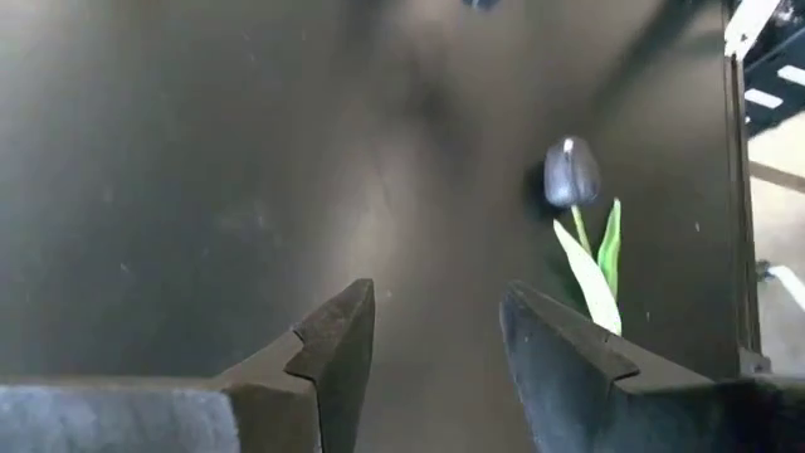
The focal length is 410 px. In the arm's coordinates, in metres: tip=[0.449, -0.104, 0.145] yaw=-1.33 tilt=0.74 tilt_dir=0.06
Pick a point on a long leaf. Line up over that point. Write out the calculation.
Long leaf: at (585, 269)
Going straight down, the gripper lands at: (384, 350)
Gap right in the picture: about 0.128 m
Gap up in the picture: about 0.050 m
Picture right, in the arm's axes = (cos(yaw), sin(yaw)) = (cos(-1.33), sin(-1.33)) = (0.238, -0.971)
Picture up, in the arm's axes = (-sin(yaw), cos(yaw)) = (0.971, 0.238)
Move = gap right * picture right + gap up * picture up = 0.128 * (0.238, -0.971) + 0.050 * (0.971, 0.238) = (0.079, -0.112) m
Goal = tip + move = (0.449, -0.104) + (0.079, -0.112) = (0.528, -0.216) m
Distance to move = sqrt(0.079^2 + (-0.112)^2) = 0.137 m
Lined up before the move (within 0.02 m)? 0.137 >= 0.02, so no
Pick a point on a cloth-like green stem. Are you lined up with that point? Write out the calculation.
Cloth-like green stem: at (574, 208)
Going straight down, the gripper lands at: (384, 350)
Gap right in the picture: about 0.133 m
Gap up in the picture: about 0.099 m
Picture right, in the arm's axes = (cos(yaw), sin(yaw)) = (cos(-1.33), sin(-1.33)) = (0.238, -0.971)
Picture up, in the arm's axes = (-sin(yaw), cos(yaw)) = (0.971, 0.238)
Move = gap right * picture right + gap up * picture up = 0.133 * (0.238, -0.971) + 0.099 * (0.971, 0.238) = (0.128, -0.106) m
Goal = tip + move = (0.449, -0.104) + (0.128, -0.106) = (0.577, -0.210) m
Distance to move = sqrt(0.128^2 + (-0.106)^2) = 0.166 m
Lined up (within 0.02 m)? 0.166 >= 0.02, so no
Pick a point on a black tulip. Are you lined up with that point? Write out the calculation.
Black tulip: at (571, 167)
Going straight down, the gripper lands at: (384, 350)
Gap right in the picture: about 0.116 m
Gap up in the picture: about 0.113 m
Picture right, in the arm's axes = (cos(yaw), sin(yaw)) = (cos(-1.33), sin(-1.33)) = (0.238, -0.971)
Picture up, in the arm's axes = (-sin(yaw), cos(yaw)) = (0.971, 0.238)
Move = gap right * picture right + gap up * picture up = 0.116 * (0.238, -0.971) + 0.113 * (0.971, 0.238) = (0.137, -0.086) m
Goal = tip + move = (0.449, -0.104) + (0.137, -0.086) = (0.586, -0.190) m
Distance to move = sqrt(0.137^2 + (-0.086)^2) = 0.162 m
Lined up (within 0.02 m)? 0.162 >= 0.02, so no
